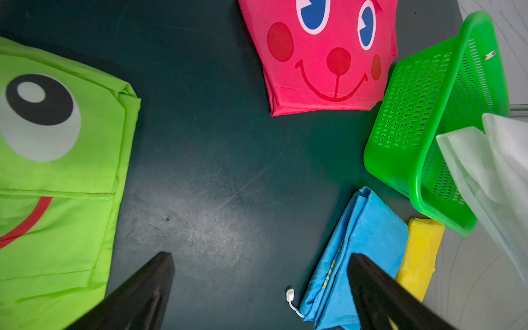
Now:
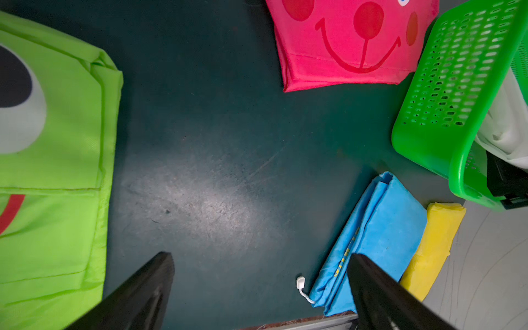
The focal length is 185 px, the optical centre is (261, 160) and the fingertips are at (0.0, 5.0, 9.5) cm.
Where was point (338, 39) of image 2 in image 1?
[314, 75]
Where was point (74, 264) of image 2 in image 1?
[84, 262]
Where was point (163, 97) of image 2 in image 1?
[171, 119]
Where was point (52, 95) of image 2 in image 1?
[86, 116]
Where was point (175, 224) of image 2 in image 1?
[173, 231]
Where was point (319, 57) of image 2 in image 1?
[300, 89]
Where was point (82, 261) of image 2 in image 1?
[91, 260]
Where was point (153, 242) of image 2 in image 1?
[152, 248]
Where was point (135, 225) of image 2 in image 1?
[138, 230]
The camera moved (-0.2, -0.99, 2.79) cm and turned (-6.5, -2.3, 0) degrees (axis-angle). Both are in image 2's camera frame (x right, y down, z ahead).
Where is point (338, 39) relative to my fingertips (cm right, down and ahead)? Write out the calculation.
Match in image 1: (314, 75)
Lens distortion: small
Corrected for the turn = (314, 75) rotated by (6.5, 2.3, 0) degrees = (326, 47)
Parallax in x = 326 - 338 = -12 px
Pixels from centre = 326 - 261 = 65 px
Depth = (focal length × move right - pixels from centre × move ahead) / parallax = (185 × (-0.2) - 65 × 2.79) / (-12) = (-37 - 181.35) / (-12) = -218.35 / (-12) = 18.2 cm
Right of the camera ≈ 7.6 cm
Down from the camera ≈ -11.2 cm
From the fingertips = (right, down, depth) - fingertips = (7.6, -11.2, 18.2) - (0.0, 5.0, 9.5) = (7.6, -16.2, 8.7) cm
Between the fingers? no
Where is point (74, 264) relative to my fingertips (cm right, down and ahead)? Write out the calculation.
Match in image 1: (84, 262)
Lens distortion: small
Corrected for the turn = (84, 262) rotated by (6.5, 2.3, 0) degrees = (106, 233)
Parallax in x = 106 - 74 = 32 px
Pixels from centre = 106 - 261 = -155 px
Depth = (focal length × move right - pixels from centre × move ahead) / parallax = (185 × (-0.2) - (-155) × 2.79) / 32 = (-37 - (-432.45)) / 32 = 395.45 / 32 = 12.4 cm
Right of the camera ≈ -12.6 cm
Down from the camera ≈ 6.6 cm
From the fingertips = (right, down, depth) - fingertips = (-12.6, 6.6, 12.4) - (0.0, 5.0, 9.5) = (-12.6, 1.6, 2.9) cm
Between the fingers? no
